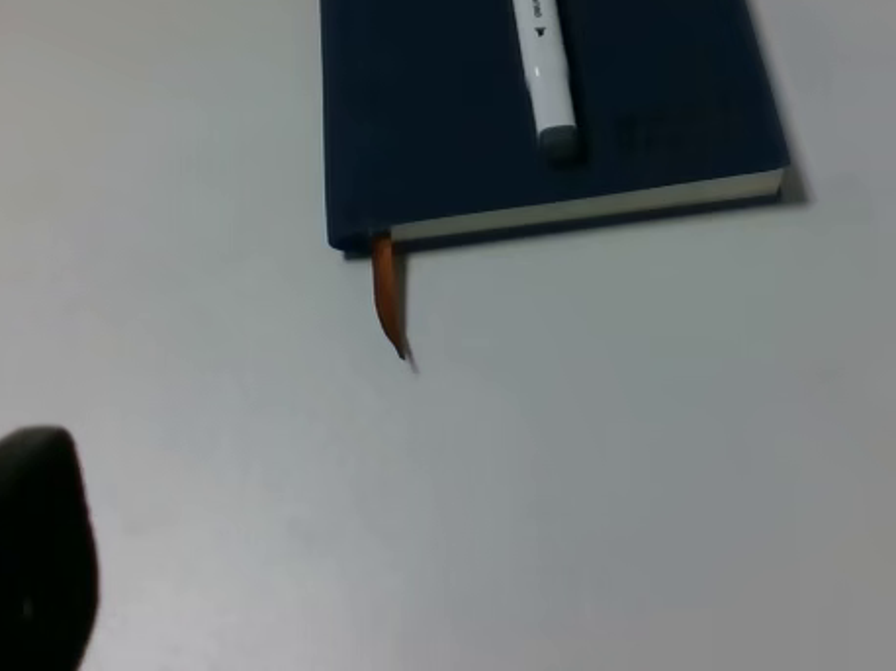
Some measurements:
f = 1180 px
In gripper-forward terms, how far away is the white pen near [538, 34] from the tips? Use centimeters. Roughly 29.9cm ahead of the tips.
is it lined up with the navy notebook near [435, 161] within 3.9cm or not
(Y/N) N
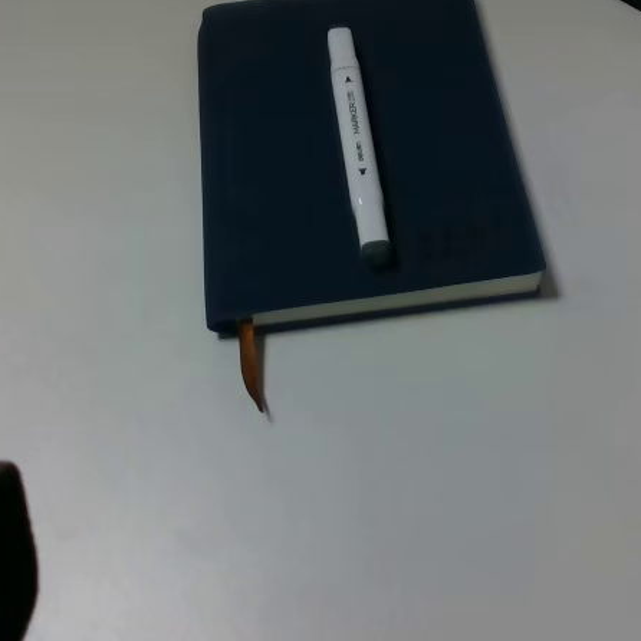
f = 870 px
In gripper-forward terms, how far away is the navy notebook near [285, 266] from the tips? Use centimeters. Roughly 27.4cm ahead of the tips.
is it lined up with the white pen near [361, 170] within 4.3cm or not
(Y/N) Y
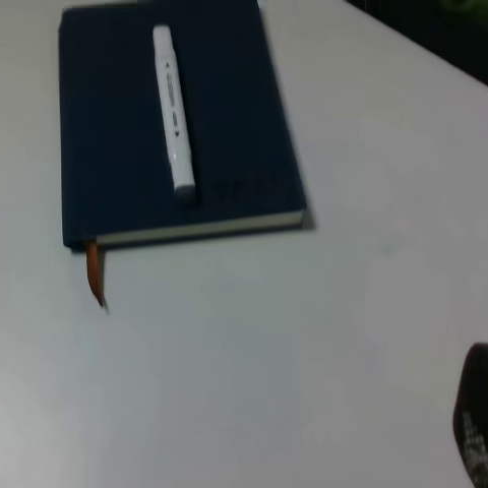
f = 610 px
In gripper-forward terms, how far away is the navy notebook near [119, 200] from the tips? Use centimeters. Roughly 27.5cm ahead of the tips.
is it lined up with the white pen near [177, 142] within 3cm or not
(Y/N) Y
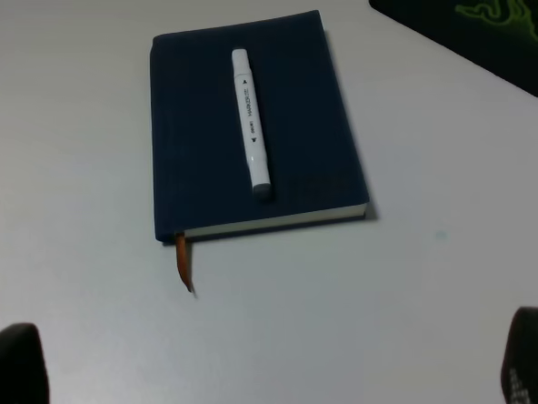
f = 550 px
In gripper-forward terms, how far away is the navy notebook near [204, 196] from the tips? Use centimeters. Roughly 27.8cm ahead of the tips.
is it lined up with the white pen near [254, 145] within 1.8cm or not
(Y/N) N
